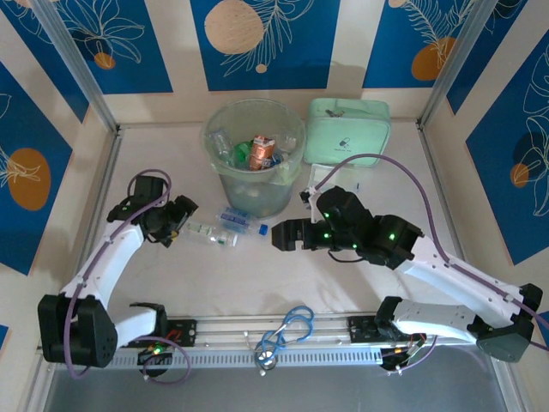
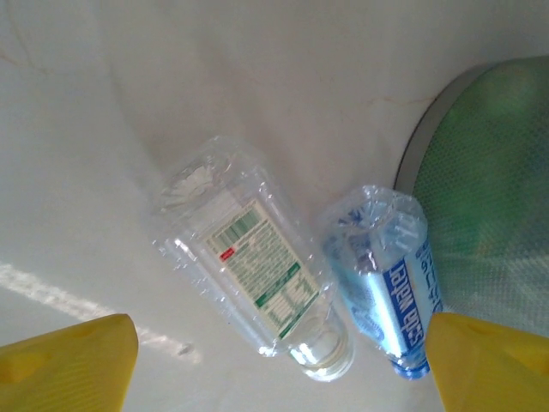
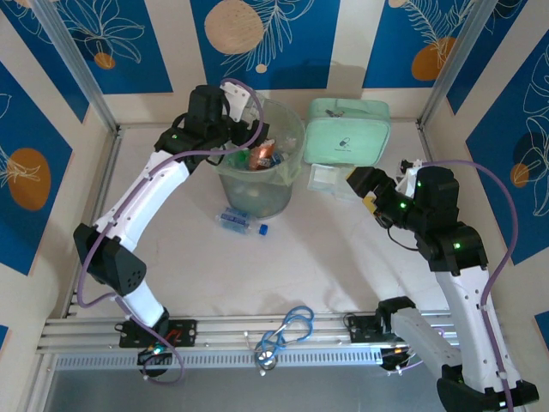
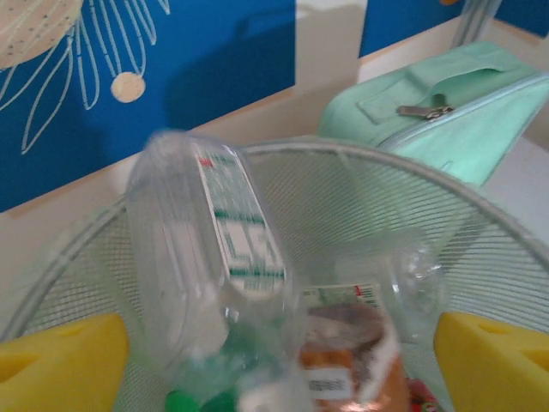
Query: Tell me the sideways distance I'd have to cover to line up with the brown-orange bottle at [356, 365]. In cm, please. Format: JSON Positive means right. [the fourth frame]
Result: {"right_cm": 3}
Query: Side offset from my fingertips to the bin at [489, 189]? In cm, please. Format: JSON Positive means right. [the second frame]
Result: {"right_cm": 12}
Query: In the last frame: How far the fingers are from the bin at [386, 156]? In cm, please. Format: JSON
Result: {"estimate_cm": 14}
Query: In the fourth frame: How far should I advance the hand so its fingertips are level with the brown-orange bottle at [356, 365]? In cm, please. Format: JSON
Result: {"estimate_cm": 4}
